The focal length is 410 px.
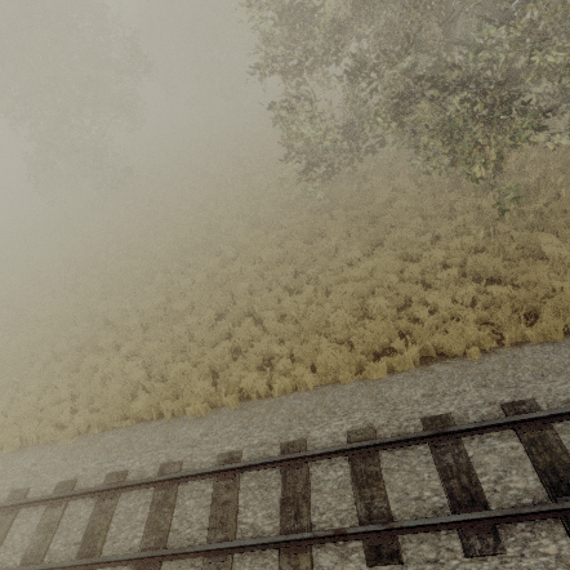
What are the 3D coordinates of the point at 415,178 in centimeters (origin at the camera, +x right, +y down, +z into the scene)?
(518, -413, 1756)

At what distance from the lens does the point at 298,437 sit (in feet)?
26.9

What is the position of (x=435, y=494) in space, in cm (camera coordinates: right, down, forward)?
(243, 342, 650)

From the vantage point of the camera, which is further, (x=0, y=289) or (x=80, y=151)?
(x=80, y=151)

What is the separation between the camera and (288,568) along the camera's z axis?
20.0 ft

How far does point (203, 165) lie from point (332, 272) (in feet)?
64.6

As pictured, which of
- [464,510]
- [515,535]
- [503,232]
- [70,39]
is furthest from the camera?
[70,39]

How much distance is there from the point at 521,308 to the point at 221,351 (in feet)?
25.5

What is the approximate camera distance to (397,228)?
47.8 feet

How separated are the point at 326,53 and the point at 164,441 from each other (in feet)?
37.8

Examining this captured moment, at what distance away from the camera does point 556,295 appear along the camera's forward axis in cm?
938

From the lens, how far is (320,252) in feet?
50.4

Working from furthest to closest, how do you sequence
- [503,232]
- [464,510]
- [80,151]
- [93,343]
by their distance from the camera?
[80,151]
[93,343]
[503,232]
[464,510]

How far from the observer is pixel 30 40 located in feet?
80.0

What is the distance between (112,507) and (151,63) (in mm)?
30129

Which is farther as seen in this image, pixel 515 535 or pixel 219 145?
pixel 219 145

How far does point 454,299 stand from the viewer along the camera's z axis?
37.0 ft

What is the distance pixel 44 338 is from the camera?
15482mm

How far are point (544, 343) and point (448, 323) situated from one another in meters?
2.07

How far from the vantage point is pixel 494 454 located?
6.81m

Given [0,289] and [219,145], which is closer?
[0,289]
